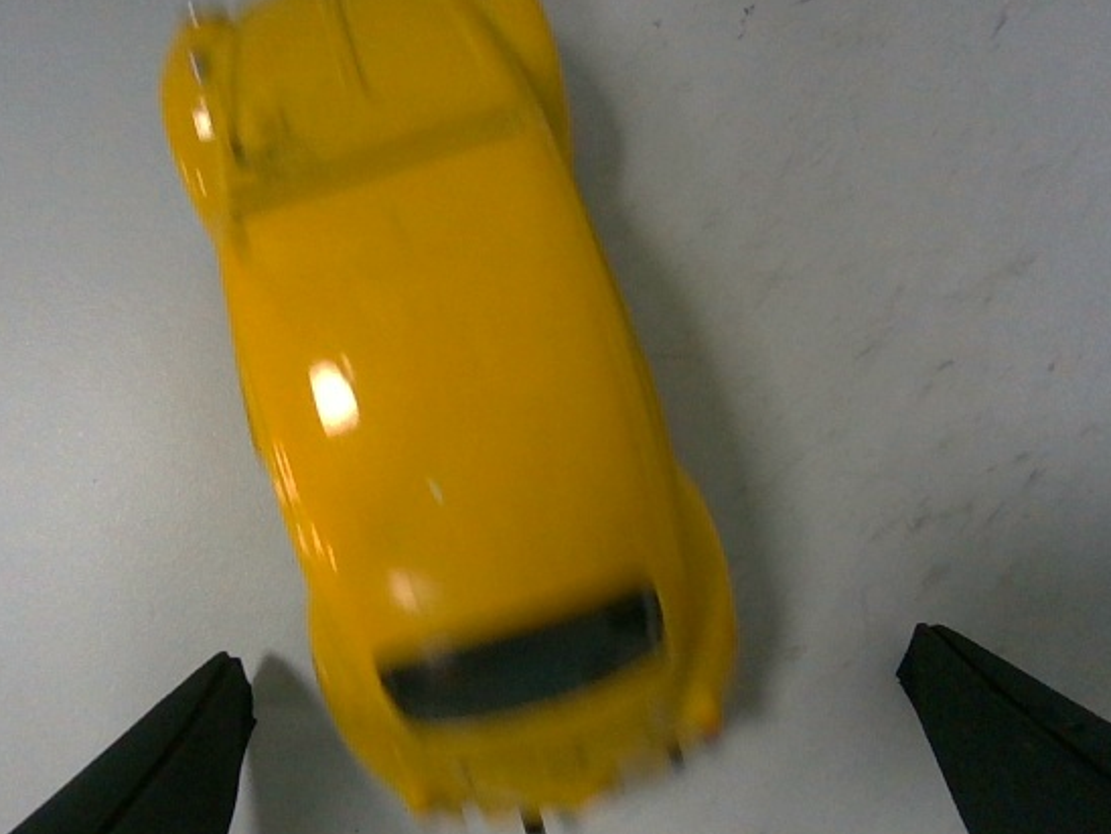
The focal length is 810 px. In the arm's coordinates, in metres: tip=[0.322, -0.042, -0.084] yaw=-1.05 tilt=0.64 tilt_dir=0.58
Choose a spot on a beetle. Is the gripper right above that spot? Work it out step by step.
Beetle: at (459, 435)
Going straight down, the gripper lands at: (542, 665)
Offset right in the image ≈ -0.009 m
Offset up in the image ≈ 0.024 m
Image right, in the arm's axes = (cos(yaw), sin(yaw)) = (cos(-1.05), sin(-1.05)) = (0.498, -0.867)
Image up, in the arm's axes = (-sin(yaw), cos(yaw)) = (0.867, 0.498)
Move = offset right × image right + offset up × image up = -0.009 × (0.498, -0.867) + 0.024 × (0.867, 0.498) = (0.016, 0.020) m
Goal = tip + move = (0.322, -0.042) + (0.016, 0.020) = (0.338, -0.022) m
Length of the move = √(0.016² + 0.020²) = 0.026 m
Lined up (within 0.02 m)? 0.026 ≥ 0.02, so no
